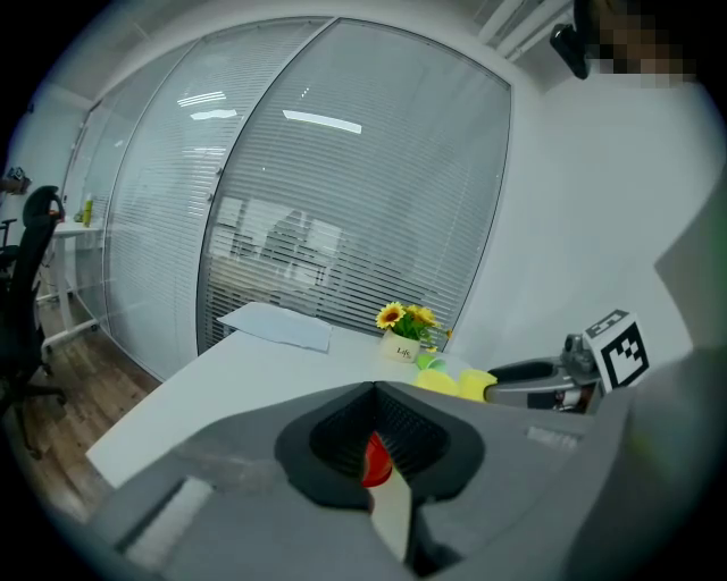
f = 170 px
Question: What distance is point (367, 277) from the camera at?
Answer: 24.1 inches

Question: Camera distance of point (347, 218)?
Answer: 22.1 inches

Question: Point (331, 242) to point (489, 192), how far?
Answer: 27.4 inches

